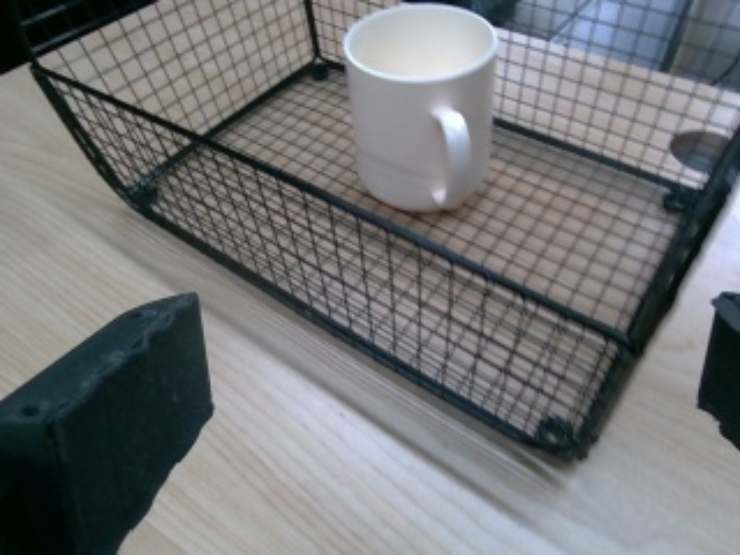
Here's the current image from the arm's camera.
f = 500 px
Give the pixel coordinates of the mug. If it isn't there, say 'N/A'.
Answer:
x=422, y=105
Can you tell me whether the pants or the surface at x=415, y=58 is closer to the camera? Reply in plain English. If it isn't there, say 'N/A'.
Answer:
N/A
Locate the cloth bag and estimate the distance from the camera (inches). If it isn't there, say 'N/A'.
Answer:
N/A
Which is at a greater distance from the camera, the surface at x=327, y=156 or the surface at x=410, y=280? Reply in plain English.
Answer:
Of the two, the surface at x=327, y=156 and the surface at x=410, y=280, the farther is the surface at x=327, y=156.
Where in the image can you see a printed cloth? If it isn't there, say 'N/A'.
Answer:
N/A
